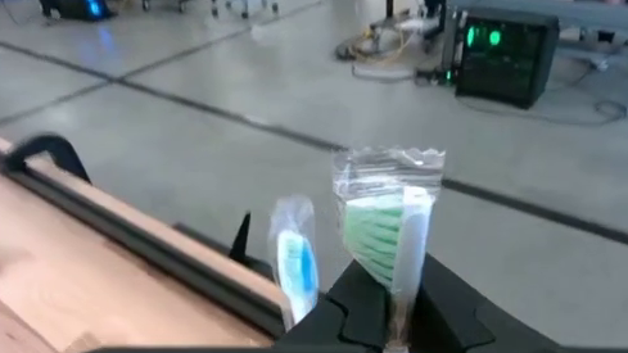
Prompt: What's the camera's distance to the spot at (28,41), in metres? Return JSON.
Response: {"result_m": 3.918}

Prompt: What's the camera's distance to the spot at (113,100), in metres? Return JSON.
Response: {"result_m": 2.818}

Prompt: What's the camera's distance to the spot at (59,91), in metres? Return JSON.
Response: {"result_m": 2.982}

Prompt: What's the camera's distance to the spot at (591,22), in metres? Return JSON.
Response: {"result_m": 2.235}

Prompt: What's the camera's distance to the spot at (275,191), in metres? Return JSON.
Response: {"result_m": 1.891}

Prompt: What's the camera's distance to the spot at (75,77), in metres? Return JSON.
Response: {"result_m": 3.194}

